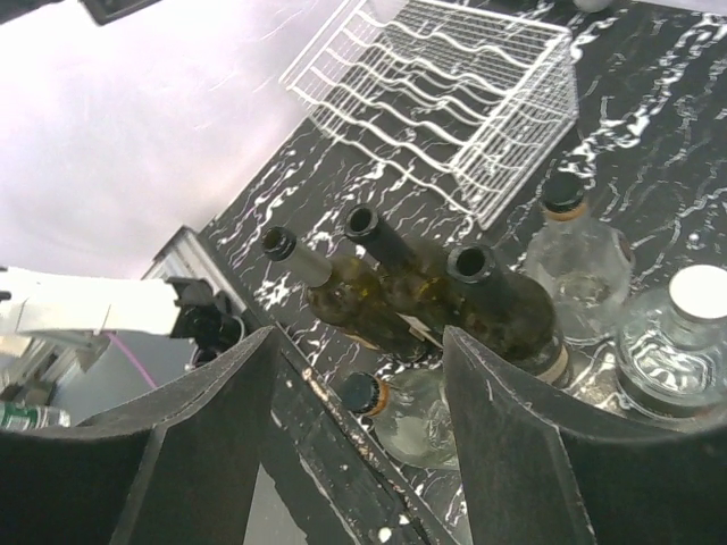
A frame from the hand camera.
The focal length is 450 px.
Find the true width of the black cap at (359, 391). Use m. About 0.028 meters across.
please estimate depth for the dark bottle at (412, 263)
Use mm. About 373 millimeters.
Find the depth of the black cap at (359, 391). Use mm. Looks like 312 millimeters.
